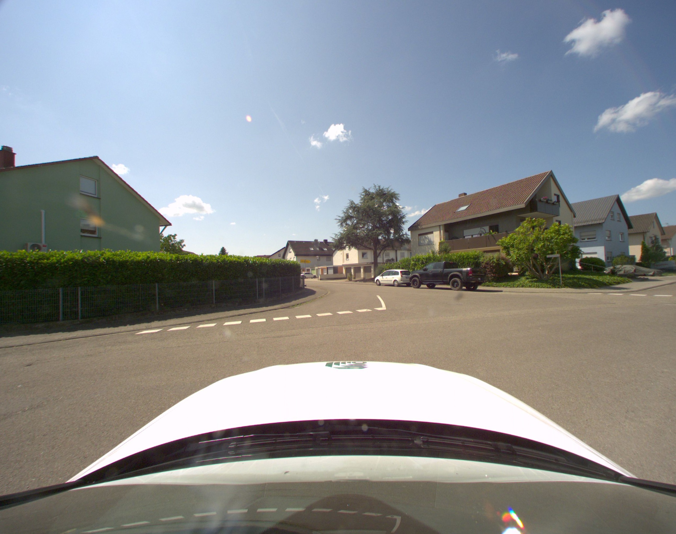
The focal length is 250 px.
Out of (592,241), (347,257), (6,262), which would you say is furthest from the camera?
(347,257)

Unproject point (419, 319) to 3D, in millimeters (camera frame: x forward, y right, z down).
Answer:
(7206, 2179, 1526)

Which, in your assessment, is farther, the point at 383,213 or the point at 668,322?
the point at 383,213

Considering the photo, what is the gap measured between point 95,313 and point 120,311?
647 millimetres

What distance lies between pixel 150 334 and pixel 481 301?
11564 mm

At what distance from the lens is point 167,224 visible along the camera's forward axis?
74.7 feet

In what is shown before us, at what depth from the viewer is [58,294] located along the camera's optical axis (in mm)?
8367

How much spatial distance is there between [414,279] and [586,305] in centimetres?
1198

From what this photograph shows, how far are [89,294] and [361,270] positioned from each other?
35.7 m

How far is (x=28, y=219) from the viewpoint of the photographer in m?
14.0

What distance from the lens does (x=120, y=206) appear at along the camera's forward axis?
18971 mm

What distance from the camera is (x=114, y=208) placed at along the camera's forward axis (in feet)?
60.7

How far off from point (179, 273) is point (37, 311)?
4112mm

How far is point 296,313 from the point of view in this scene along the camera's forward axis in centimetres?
955

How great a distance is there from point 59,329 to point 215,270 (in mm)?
5228

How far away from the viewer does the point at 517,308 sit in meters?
8.50

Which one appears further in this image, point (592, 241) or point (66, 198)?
point (592, 241)

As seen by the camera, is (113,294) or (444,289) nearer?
(113,294)

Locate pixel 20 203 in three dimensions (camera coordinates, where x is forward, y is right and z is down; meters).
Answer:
(13.70, -17.47, -3.30)

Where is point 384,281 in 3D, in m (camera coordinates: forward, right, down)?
(24.74, 4.08, 1.54)

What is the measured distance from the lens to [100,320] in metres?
8.77

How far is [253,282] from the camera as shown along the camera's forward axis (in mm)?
13447

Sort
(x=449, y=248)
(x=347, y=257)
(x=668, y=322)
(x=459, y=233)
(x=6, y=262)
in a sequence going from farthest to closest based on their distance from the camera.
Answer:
(x=347, y=257) > (x=459, y=233) > (x=449, y=248) > (x=6, y=262) > (x=668, y=322)
